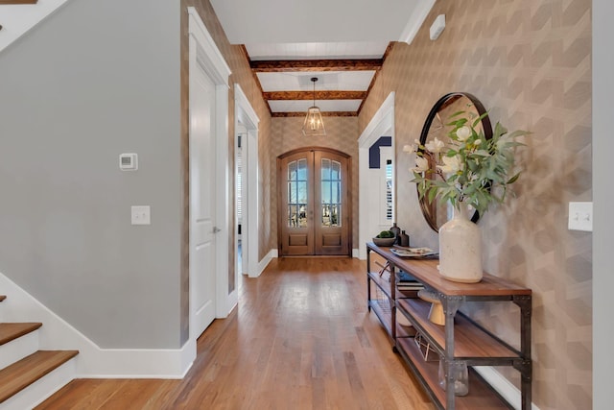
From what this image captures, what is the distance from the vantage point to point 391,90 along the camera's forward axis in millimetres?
3754

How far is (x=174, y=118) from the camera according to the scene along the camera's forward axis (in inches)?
79.3

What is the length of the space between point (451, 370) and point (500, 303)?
0.53m

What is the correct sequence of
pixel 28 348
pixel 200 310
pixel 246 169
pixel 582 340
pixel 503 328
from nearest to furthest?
1. pixel 582 340
2. pixel 503 328
3. pixel 28 348
4. pixel 200 310
5. pixel 246 169

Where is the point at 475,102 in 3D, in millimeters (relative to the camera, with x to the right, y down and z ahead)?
(1057, -644, 1851)

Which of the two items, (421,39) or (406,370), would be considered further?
(421,39)

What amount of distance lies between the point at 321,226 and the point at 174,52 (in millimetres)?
4885

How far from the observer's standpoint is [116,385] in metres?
1.91

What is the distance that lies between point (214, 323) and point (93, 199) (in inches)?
61.9

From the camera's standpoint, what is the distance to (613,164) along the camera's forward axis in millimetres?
819

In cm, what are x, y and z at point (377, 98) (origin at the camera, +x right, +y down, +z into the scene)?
(110, -166, 460)

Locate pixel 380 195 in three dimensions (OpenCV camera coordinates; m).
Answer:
(1.61, -0.21, 6.48)

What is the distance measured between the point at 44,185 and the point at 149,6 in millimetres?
1439

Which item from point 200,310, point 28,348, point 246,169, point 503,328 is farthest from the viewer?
point 246,169

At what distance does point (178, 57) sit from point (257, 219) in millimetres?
3195

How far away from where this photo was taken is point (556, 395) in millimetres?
1306

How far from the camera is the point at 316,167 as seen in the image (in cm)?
645

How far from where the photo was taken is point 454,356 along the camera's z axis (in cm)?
143

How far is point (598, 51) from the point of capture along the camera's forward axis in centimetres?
85

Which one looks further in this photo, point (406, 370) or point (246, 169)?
point (246, 169)

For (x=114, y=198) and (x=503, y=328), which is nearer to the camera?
(x=503, y=328)

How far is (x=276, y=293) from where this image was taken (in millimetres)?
3861

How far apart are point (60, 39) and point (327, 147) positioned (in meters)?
4.90
